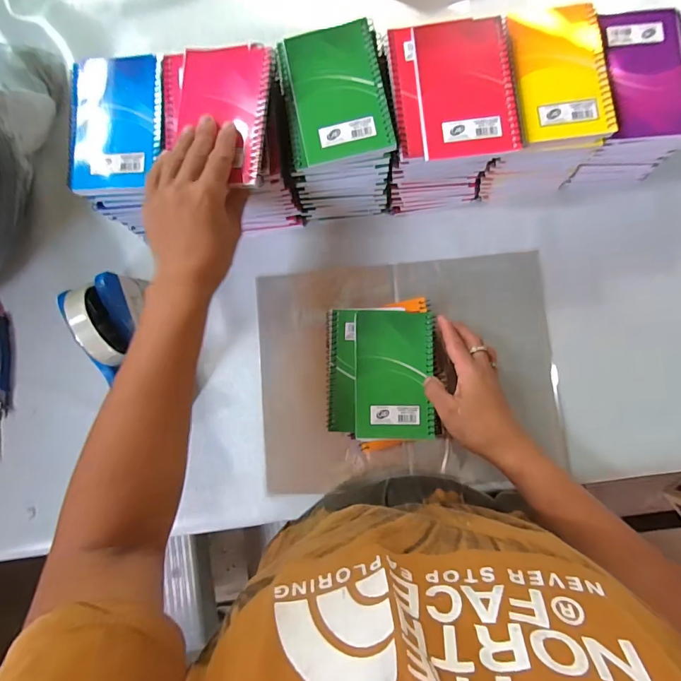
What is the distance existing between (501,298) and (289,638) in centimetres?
39.3

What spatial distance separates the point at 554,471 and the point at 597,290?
234mm

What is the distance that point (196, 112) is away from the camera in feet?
1.19

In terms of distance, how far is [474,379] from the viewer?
0.37 metres

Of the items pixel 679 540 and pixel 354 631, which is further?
pixel 679 540

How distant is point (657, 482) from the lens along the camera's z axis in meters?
1.02

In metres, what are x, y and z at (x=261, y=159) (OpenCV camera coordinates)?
(-0.069, -0.158, 0.357)

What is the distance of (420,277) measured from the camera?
0.48m

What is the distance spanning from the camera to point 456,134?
361 millimetres

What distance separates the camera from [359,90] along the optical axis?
0.37m

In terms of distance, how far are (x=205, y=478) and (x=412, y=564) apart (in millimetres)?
296

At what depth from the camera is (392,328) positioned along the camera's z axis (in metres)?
0.43

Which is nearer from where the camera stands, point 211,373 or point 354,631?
point 354,631

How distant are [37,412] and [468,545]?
51.2 cm

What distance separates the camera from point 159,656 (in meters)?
0.22

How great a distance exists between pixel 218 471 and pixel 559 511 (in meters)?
0.34

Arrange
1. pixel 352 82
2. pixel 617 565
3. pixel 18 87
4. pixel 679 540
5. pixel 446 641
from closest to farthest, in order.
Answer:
pixel 446 641 → pixel 617 565 → pixel 352 82 → pixel 18 87 → pixel 679 540

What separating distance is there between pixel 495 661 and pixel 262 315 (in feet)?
1.26

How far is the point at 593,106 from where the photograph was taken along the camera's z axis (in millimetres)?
366

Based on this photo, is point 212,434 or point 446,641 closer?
point 446,641

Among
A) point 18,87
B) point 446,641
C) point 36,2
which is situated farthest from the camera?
point 36,2

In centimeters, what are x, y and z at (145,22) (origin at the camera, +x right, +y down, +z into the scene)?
(-25.2, -41.1, 52.8)

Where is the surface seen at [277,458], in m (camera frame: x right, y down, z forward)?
(-0.072, 0.135, 0.464)
